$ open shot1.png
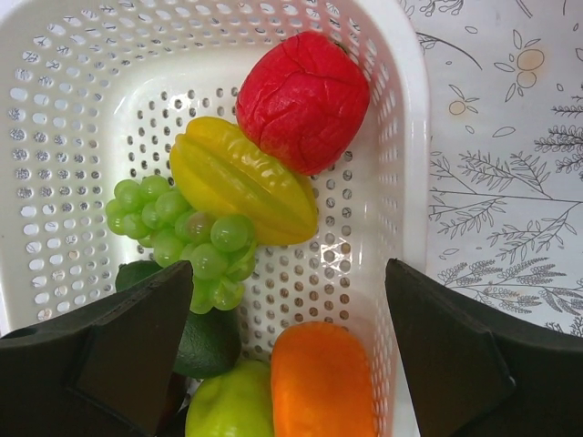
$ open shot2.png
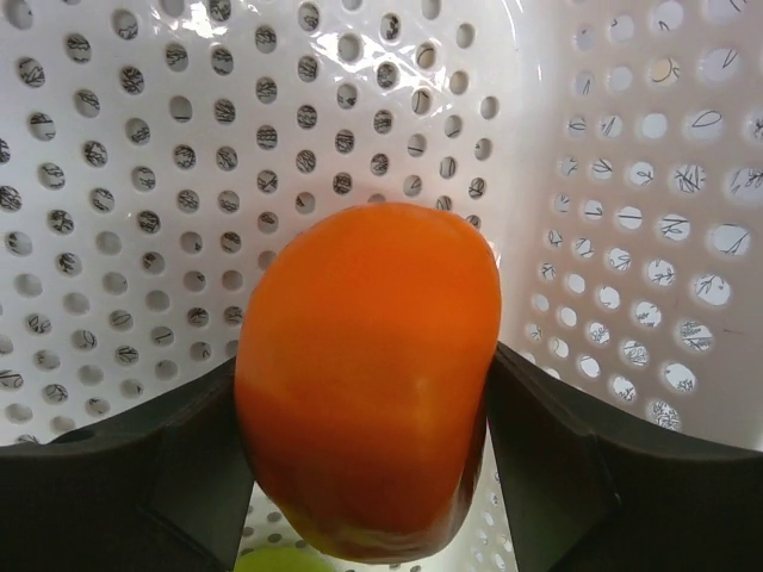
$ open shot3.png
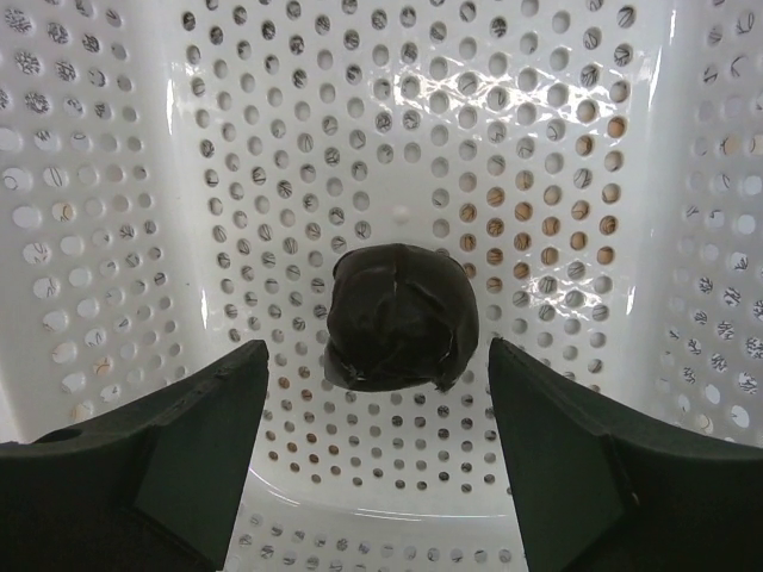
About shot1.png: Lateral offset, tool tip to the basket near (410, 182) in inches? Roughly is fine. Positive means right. 2
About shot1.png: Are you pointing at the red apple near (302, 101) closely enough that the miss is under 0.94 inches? no
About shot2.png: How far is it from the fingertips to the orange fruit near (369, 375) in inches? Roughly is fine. 2
